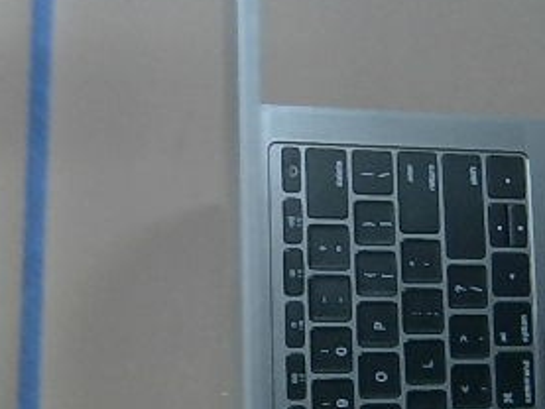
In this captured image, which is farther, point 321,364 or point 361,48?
point 361,48

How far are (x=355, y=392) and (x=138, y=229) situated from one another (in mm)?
127

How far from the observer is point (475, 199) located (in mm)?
352

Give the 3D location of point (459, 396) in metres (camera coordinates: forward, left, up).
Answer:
(0.334, -0.067, -0.069)

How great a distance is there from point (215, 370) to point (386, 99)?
0.452ft

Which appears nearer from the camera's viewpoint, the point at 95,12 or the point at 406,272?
the point at 406,272

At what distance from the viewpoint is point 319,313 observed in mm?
321

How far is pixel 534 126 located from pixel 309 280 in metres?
0.115

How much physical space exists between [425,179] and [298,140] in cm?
5.1

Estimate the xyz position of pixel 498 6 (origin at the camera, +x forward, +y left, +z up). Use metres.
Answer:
(0.414, -0.096, 0.084)

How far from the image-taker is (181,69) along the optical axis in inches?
15.97

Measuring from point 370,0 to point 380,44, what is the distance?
0.065ft

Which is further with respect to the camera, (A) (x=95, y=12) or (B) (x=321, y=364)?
(A) (x=95, y=12)

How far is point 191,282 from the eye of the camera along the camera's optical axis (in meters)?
0.391

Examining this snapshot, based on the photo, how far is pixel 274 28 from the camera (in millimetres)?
410

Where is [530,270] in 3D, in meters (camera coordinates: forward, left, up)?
(0.355, -0.097, -0.025)

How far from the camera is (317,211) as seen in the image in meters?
0.327

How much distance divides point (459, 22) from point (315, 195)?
5.10 inches

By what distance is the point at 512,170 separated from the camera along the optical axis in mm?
361

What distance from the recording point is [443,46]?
0.410m

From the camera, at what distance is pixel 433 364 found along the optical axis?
33.3 centimetres
